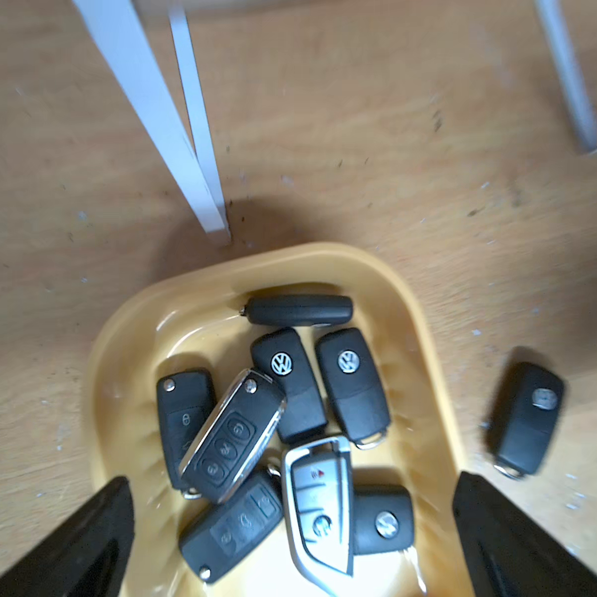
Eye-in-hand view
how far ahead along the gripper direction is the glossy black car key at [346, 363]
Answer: 4.0 inches
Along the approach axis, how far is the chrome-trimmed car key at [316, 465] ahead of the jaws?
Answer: 2.7 inches
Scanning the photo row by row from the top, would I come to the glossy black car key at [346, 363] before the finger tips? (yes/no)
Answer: yes
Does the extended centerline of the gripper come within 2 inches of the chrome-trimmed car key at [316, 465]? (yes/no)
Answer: no
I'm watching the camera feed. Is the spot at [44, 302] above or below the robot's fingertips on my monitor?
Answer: above
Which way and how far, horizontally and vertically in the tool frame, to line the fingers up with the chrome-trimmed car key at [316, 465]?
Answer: 0.6 inches right, 2.9 inches down
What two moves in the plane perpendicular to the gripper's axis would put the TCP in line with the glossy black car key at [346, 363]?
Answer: 1.3 inches right, 1.4 inches down
